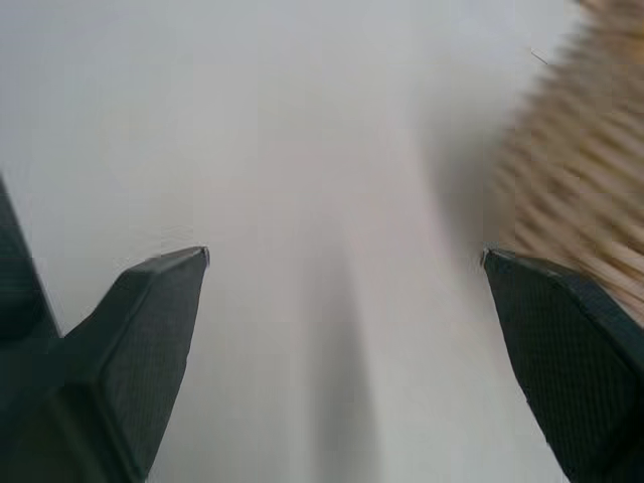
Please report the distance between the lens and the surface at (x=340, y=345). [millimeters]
154 millimeters

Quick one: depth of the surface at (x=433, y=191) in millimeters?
214 millimeters

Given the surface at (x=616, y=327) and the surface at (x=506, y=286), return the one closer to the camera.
The surface at (x=616, y=327)

